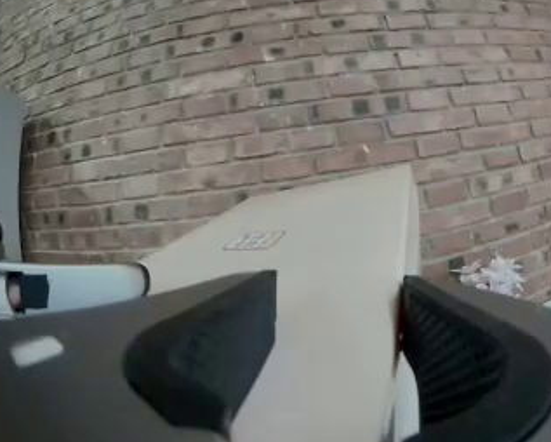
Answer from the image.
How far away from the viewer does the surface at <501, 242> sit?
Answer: It's about 0.50 meters away.
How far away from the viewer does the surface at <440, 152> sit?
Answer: It's about 0.51 meters away.
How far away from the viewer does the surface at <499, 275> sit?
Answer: It's about 0.40 meters away.
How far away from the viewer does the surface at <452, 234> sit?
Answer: It's about 0.52 meters away.
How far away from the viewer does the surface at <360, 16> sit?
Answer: It's about 0.51 meters away.
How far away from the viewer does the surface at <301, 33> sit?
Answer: It's about 0.54 meters away.
